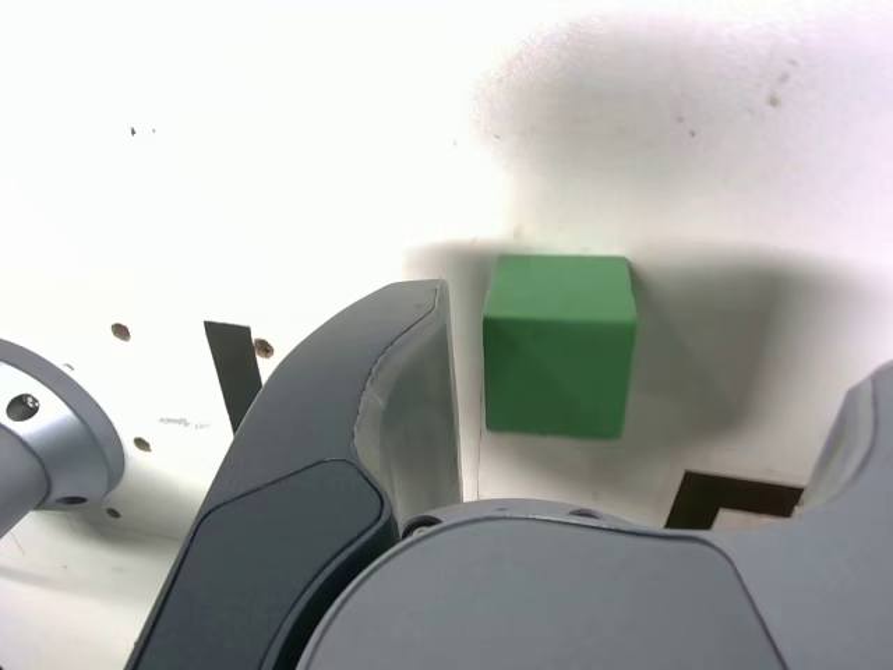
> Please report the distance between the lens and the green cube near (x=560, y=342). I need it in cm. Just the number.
13.6
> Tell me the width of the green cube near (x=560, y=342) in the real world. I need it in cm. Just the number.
3.7
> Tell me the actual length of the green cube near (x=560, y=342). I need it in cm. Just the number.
5.5
